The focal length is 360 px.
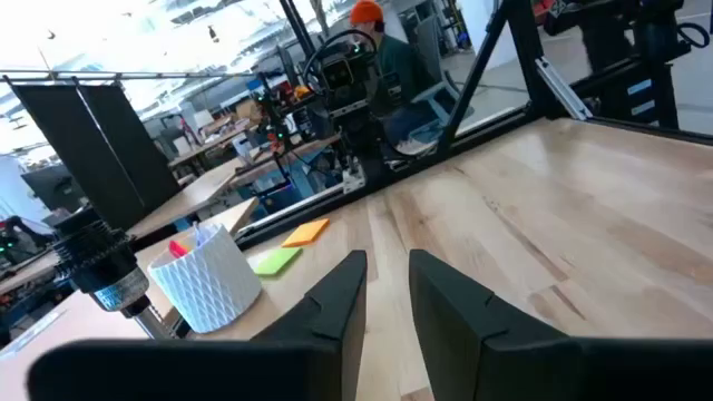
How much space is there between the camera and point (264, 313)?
0.509m

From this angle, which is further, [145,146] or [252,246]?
[145,146]

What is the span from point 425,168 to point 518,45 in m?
0.288

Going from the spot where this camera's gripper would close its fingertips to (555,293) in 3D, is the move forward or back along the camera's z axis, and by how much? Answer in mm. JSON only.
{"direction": "forward", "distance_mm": 203}

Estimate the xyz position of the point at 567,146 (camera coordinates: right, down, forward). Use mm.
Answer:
(322, -88, 552)

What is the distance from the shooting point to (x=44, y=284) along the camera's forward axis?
9.587 ft

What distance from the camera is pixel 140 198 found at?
8.770 feet

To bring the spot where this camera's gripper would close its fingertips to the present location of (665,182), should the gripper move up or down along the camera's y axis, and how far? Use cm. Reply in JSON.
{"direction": "up", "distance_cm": 4.2}

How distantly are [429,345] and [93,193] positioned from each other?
2.783m

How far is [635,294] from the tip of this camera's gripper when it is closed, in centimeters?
26.9

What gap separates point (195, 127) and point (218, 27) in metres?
1.293

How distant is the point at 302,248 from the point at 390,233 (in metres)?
0.184

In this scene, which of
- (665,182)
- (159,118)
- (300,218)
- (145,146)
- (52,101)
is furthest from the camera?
(159,118)

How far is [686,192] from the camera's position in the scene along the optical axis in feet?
1.145

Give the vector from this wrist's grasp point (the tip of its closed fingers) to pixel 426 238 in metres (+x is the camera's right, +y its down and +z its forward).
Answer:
(0.082, 0.030, 0.386)

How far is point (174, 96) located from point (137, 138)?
190.5 centimetres

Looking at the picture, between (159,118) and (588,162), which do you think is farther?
(159,118)

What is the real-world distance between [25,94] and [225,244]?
249.7cm

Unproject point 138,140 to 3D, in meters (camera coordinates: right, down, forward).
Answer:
(-1.812, -0.515, 2.945)

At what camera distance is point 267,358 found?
35mm

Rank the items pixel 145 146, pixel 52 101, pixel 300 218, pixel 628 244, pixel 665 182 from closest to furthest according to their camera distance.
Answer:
pixel 628 244, pixel 665 182, pixel 300 218, pixel 52 101, pixel 145 146

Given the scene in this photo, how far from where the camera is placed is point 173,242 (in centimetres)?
54.8

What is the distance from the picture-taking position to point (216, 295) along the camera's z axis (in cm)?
50.3

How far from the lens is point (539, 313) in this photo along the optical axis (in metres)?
0.302

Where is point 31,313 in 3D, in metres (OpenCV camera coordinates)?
(-2.640, 0.889, 2.881)

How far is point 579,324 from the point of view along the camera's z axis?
0.276m

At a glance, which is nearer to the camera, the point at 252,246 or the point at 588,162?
the point at 588,162
